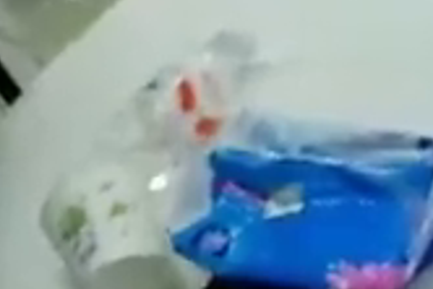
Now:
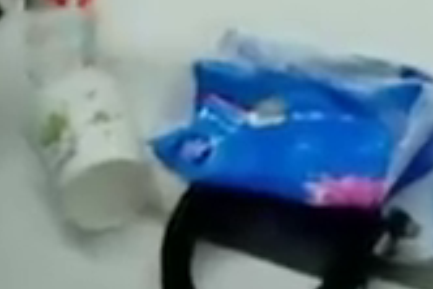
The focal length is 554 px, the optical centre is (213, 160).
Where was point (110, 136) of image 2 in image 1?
[129, 230]
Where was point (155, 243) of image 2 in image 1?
out of view
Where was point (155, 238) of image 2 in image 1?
out of view
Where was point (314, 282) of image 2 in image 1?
out of view
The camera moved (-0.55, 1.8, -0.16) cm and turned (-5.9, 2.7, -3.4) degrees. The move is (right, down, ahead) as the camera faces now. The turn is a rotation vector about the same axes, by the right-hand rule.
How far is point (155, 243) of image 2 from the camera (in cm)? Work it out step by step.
Match in image 1: out of view, so can't triangulate
Depth by eye ~ 31.2 cm
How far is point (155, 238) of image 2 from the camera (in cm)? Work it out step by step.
Match in image 1: out of view, so can't triangulate
Depth by eye ~ 31.5 cm
